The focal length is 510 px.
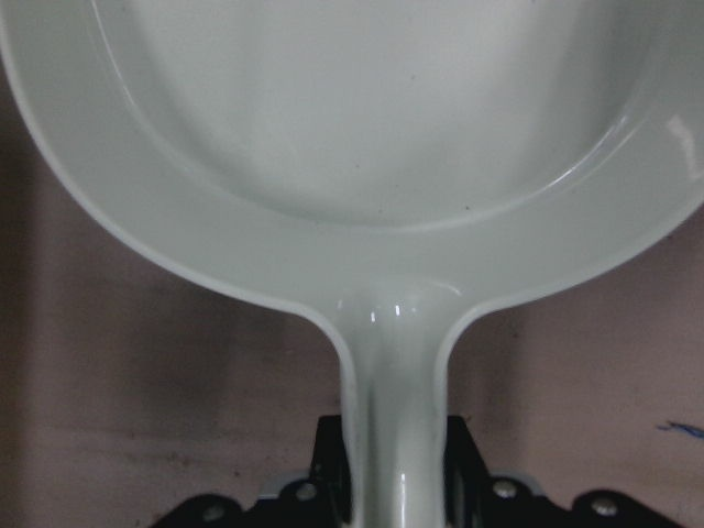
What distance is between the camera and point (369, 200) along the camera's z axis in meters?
0.193

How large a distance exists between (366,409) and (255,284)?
48mm

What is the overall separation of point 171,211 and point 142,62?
0.060 metres

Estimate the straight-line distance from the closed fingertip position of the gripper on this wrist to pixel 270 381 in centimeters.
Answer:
7.2

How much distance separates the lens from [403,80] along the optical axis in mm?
185

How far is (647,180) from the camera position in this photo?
0.502 feet

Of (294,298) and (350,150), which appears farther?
(350,150)

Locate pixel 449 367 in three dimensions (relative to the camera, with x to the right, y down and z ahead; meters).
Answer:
(0.039, 0.043, 0.211)

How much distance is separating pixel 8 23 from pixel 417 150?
0.133 metres

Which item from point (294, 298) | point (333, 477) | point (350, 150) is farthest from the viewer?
point (350, 150)

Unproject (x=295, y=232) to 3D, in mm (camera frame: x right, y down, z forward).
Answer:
(-22, -12, 188)

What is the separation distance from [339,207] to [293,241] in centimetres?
2.4

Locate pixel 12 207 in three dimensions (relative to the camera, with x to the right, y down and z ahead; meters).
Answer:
(-0.135, -0.023, 0.202)

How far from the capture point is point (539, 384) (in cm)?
21.2

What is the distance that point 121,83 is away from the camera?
18.2 centimetres

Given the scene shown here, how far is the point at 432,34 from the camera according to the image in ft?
0.598

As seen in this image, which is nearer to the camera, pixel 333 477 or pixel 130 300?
pixel 333 477

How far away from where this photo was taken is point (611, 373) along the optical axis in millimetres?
210

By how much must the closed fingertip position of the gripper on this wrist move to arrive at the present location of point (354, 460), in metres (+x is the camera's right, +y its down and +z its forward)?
(-0.012, -0.004, -0.021)

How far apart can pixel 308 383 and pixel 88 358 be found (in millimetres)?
92

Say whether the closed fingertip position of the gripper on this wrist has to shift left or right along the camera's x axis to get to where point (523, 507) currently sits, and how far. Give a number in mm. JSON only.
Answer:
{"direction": "right", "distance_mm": 23}

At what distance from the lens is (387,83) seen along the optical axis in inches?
7.29

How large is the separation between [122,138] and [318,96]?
0.227 ft

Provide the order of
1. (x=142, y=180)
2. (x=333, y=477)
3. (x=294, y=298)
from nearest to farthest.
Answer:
(x=333, y=477) < (x=294, y=298) < (x=142, y=180)

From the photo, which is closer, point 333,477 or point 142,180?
point 333,477

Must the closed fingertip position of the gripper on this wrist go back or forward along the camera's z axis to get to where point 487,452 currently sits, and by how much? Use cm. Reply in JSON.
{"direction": "forward", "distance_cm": 5.8}

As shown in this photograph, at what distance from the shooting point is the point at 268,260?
166 mm
